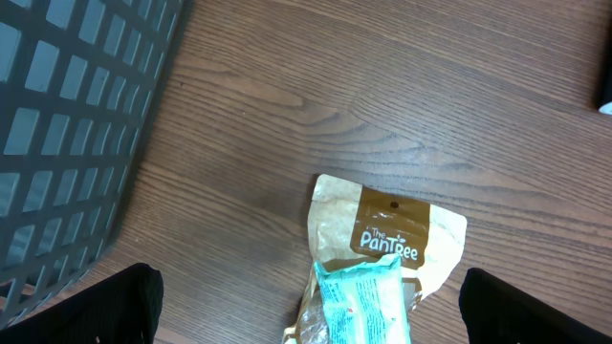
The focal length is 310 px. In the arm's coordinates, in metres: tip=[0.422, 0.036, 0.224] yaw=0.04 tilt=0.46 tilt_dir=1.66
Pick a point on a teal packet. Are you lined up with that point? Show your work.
Teal packet: at (361, 292)
Spot straight below the gripper: (311, 208)
Gap right in the picture ≈ 0.044 m
Gap up in the picture ≈ -0.069 m
Picture right, in the arm's axes = (cos(yaw), sin(yaw)) = (cos(0.04), sin(0.04)) = (0.999, 0.040)
Picture up, in the arm's axes = (-sin(yaw), cos(yaw)) = (-0.040, 0.999)
Move = gap right × picture right + gap up × picture up = 0.044 × (0.999, 0.040) + (-0.069) × (-0.040, 0.999) = (0.047, -0.067) m
Target = tip + move = (0.422, 0.036) + (0.047, -0.067) = (0.469, -0.031) m
Length of the move = √(0.047² + (-0.067)²) = 0.082 m
Lined up (within 0.02 m)? 0.082 ≥ 0.02, so no
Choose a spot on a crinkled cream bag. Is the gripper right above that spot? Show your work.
Crinkled cream bag: at (368, 224)
Spot straight below the gripper: (311, 208)
Gap right in the picture ≈ 0.053 m
Gap up in the picture ≈ -0.013 m
Picture right, in the arm's axes = (cos(yaw), sin(yaw)) = (cos(0.04), sin(0.04)) = (0.999, 0.040)
Picture up, in the arm's axes = (-sin(yaw), cos(yaw)) = (-0.040, 0.999)
Move = gap right × picture right + gap up × picture up = 0.053 × (0.999, 0.040) + (-0.013) × (-0.040, 0.999) = (0.053, -0.011) m
Target = tip + move = (0.422, 0.036) + (0.053, -0.011) = (0.475, 0.025) m
Length of the move = √(0.053² + (-0.011)²) = 0.054 m
Lined up (within 0.02 m)? 0.054 ≥ 0.02, so no
